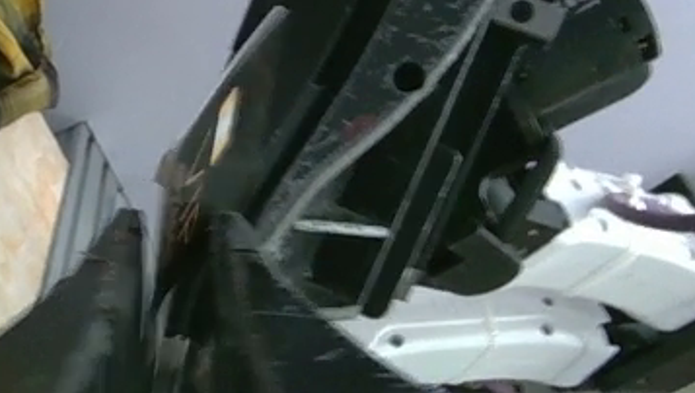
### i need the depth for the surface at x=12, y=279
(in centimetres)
47.9

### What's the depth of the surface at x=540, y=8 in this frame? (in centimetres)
22.9

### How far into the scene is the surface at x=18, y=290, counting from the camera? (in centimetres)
48.1

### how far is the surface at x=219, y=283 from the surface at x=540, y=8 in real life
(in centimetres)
14.7

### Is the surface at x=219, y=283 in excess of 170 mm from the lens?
no

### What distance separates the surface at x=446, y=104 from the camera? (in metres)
0.223

